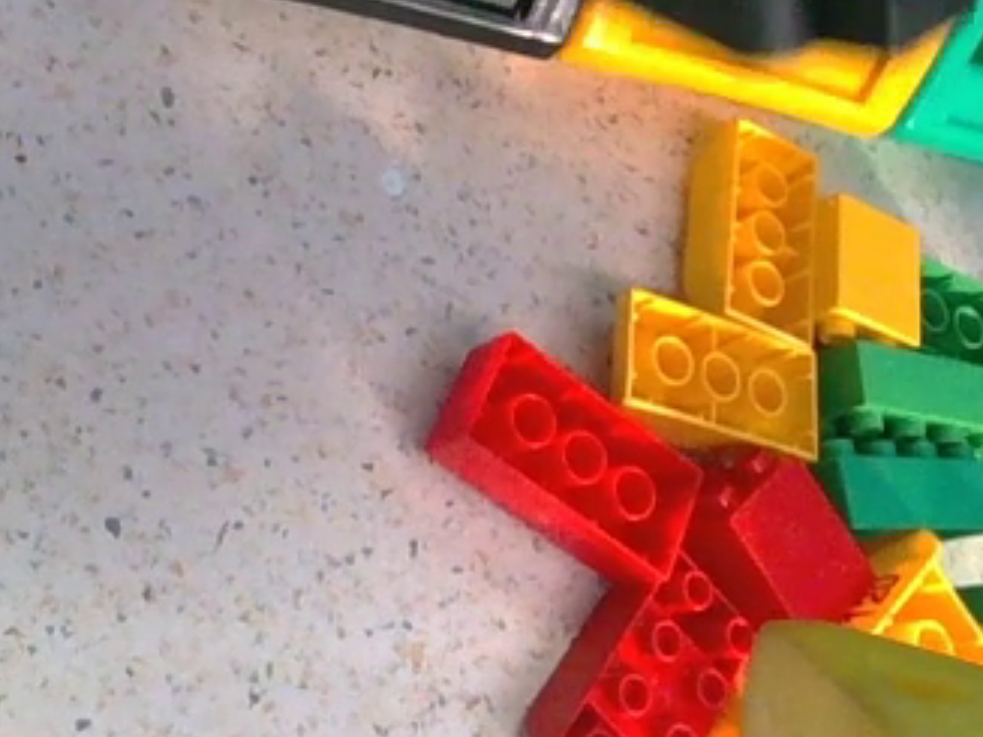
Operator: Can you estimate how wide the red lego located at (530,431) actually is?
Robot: approximately 36 mm
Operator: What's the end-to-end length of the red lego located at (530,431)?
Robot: approximately 67 mm
